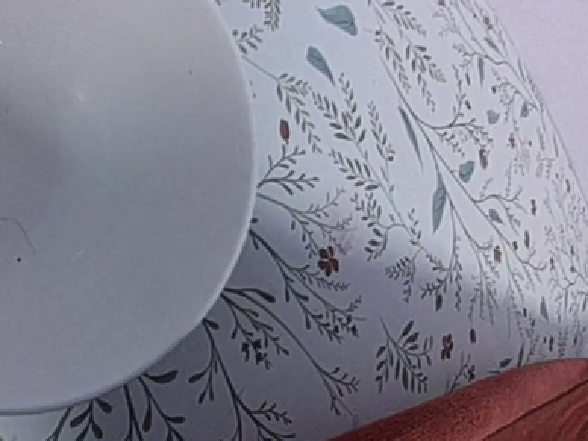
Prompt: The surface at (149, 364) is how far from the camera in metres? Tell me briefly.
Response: From the viewpoint of this photo, the surface at (149, 364) is 0.103m away.

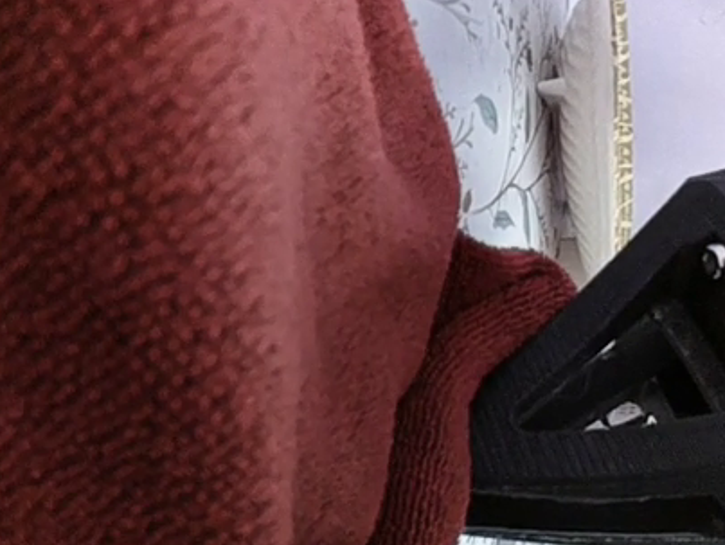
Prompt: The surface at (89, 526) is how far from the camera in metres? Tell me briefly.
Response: From the viewpoint of this photo, the surface at (89, 526) is 0.049m away.

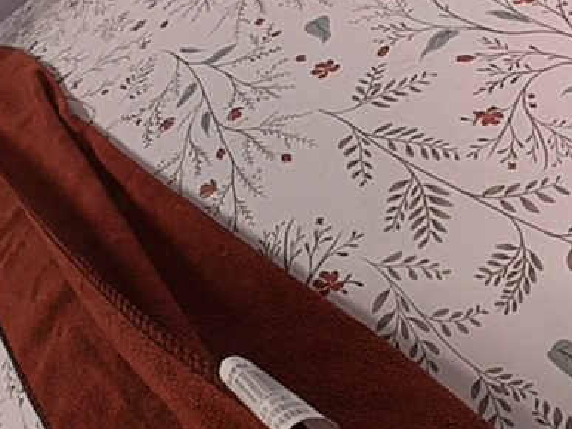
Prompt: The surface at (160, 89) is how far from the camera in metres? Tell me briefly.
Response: From the viewpoint of this photo, the surface at (160, 89) is 0.357m away.

